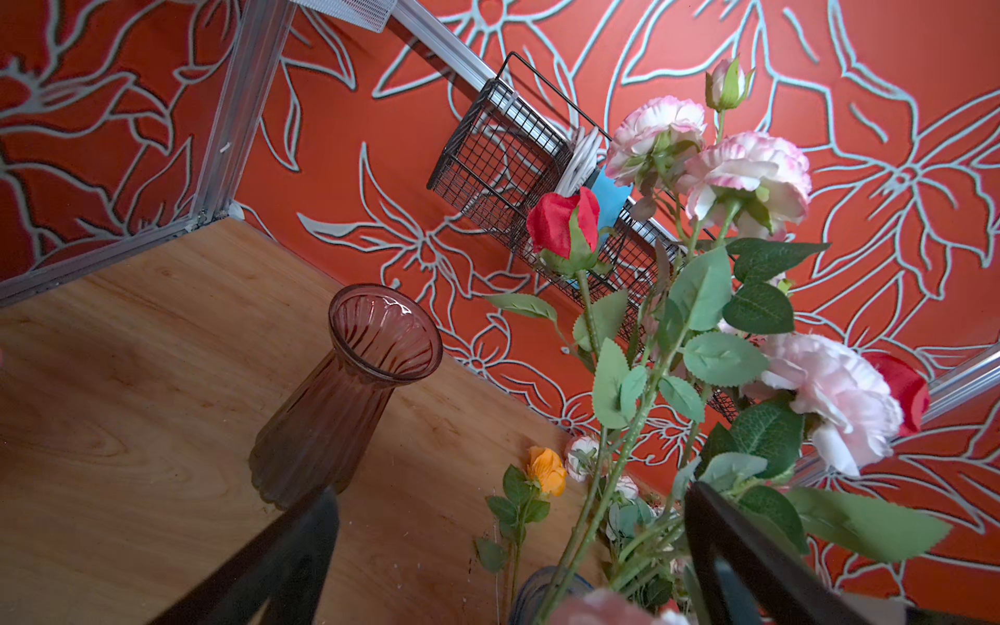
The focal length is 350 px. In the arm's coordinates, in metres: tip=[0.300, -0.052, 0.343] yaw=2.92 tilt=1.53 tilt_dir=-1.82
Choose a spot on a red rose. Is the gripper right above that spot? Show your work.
Red rose: pixel (550, 215)
Going straight down, the gripper lands: below the image
Error right in the image ≈ 0.015 m
Error up in the image ≈ 0.189 m
Image right, in the arm's axes = (cos(yaw), sin(yaw)) = (cos(2.92), sin(2.92)) = (-0.976, 0.220)
Image up, in the arm's axes = (-sin(yaw), cos(yaw)) = (-0.220, -0.976)
Move = error right * image right + error up * image up = 0.015 * (-0.976, 0.220) + 0.189 * (-0.220, -0.976) = (-0.056, -0.181) m
Target = tip + move = (0.300, -0.052) + (-0.056, -0.181) = (0.244, -0.233) m
Length of the move = sqrt((-0.056)^2 + (-0.181)^2) = 0.189 m
Lined up (within 0.02 m)? 0.189 >= 0.02, so no
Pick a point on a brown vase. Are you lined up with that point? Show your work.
Brown vase: pixel (314, 439)
Going straight down, the gripper lands: below the image
Error right in the image ≈ -0.038 m
Error up in the image ≈ 0.154 m
Image right, in the arm's axes = (cos(yaw), sin(yaw)) = (cos(2.92), sin(2.92)) = (-0.976, 0.220)
Image up, in the arm's axes = (-sin(yaw), cos(yaw)) = (-0.220, -0.976)
Move = error right * image right + error up * image up = -0.038 * (-0.976, 0.220) + 0.154 * (-0.220, -0.976) = (0.003, -0.159) m
Target = tip + move = (0.300, -0.052) + (0.003, -0.159) = (0.303, -0.211) m
Length of the move = sqrt(0.003^2 + (-0.159)^2) = 0.159 m
Lined up (within 0.02 m)? 0.159 >= 0.02, so no
